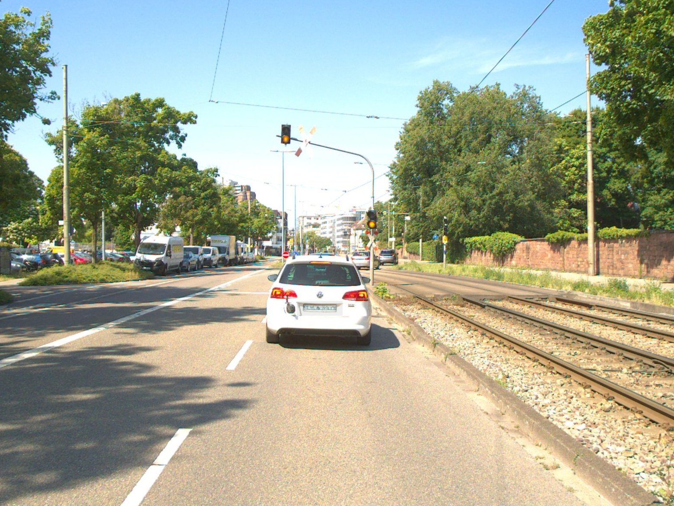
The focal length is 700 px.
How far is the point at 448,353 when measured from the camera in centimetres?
1023

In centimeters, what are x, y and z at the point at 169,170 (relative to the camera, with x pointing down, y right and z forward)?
(-532, -1136, 4703)

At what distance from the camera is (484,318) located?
16.6 m

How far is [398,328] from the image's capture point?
14497mm

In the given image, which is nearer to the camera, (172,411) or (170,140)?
(172,411)

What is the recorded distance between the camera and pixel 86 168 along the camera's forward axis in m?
37.3

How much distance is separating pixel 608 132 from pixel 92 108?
28005 mm

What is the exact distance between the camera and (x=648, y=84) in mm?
21748

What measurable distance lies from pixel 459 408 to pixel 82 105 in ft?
126

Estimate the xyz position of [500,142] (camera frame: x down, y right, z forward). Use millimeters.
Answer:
(-10308, 16054, 68843)

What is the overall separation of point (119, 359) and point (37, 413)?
10.9ft

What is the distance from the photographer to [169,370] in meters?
8.83

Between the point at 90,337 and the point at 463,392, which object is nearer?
the point at 463,392

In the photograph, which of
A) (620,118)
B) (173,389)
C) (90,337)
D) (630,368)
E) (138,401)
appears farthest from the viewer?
(620,118)

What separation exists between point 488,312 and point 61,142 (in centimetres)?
2854

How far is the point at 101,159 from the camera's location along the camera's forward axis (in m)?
39.6

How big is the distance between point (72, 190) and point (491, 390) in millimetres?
37700

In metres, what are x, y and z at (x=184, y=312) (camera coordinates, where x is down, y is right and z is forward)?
(1.38, -3.70, 16.89)

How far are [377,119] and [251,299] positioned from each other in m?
7.25

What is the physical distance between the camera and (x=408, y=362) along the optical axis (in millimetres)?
10040

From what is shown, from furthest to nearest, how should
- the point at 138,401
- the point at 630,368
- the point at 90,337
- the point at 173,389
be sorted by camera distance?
the point at 90,337, the point at 630,368, the point at 173,389, the point at 138,401

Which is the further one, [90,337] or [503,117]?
[503,117]

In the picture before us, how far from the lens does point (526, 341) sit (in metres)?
12.3
